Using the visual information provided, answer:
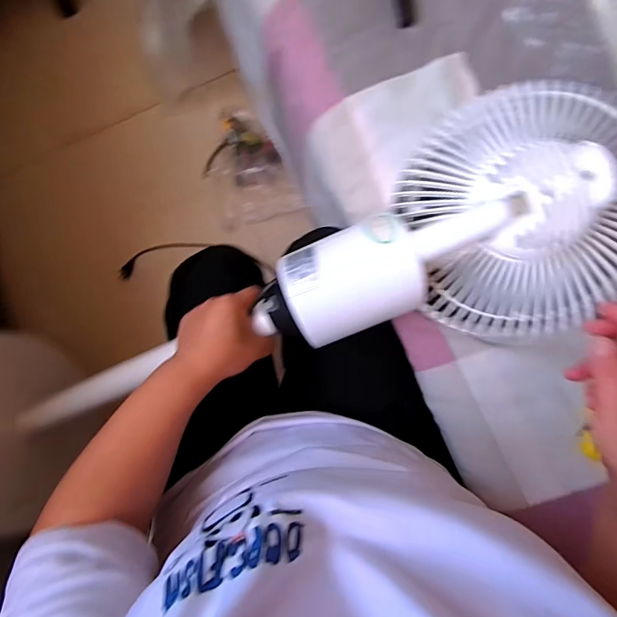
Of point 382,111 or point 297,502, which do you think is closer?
point 297,502

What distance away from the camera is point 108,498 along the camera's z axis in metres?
0.285

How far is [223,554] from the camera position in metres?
0.196

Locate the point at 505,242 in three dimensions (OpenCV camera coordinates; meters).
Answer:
(0.153, -0.049, 0.342)

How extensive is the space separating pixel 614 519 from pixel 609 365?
0.117m

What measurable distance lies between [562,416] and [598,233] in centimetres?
20.1

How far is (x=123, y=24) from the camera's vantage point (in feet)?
3.092

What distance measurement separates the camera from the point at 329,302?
0.360 meters

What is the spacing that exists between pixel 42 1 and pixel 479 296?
45.39 inches

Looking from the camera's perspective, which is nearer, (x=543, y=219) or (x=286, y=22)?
(x=543, y=219)

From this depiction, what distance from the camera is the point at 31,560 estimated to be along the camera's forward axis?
0.251 metres

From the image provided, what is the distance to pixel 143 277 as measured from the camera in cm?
91.4

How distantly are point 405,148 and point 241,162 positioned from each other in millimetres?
532

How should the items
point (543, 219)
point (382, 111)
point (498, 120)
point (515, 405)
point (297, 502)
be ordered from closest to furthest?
point (297, 502), point (543, 219), point (498, 120), point (515, 405), point (382, 111)

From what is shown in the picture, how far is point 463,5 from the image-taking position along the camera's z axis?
20.55 inches

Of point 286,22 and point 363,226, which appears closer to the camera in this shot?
point 363,226

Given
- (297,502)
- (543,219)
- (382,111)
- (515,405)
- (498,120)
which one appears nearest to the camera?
(297,502)

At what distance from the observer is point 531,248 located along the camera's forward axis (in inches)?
13.35

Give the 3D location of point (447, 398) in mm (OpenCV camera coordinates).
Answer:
(153, 106, 463)

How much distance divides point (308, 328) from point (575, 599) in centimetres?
24.9

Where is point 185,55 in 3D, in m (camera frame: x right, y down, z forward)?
(-0.273, -0.537, 0.889)

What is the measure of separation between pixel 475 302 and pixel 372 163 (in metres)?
0.211

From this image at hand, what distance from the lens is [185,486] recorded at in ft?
1.293
